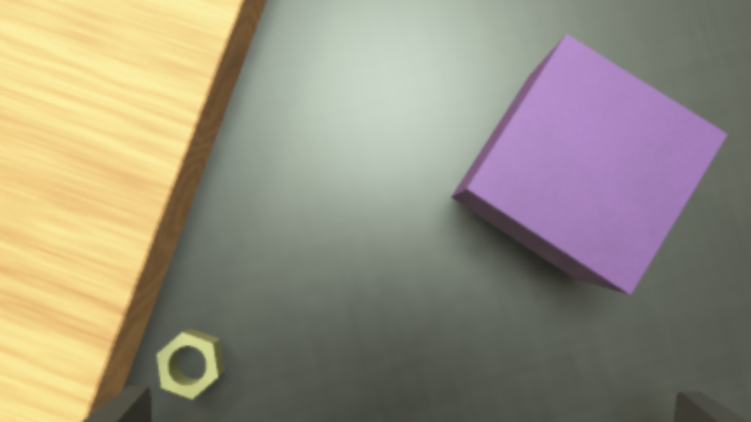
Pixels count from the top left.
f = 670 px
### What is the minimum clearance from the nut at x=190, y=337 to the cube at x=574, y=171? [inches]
2.5 in

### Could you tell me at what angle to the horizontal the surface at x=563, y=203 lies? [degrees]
0°

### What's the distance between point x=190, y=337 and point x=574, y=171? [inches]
3.6 in

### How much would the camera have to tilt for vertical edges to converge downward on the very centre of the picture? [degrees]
2°

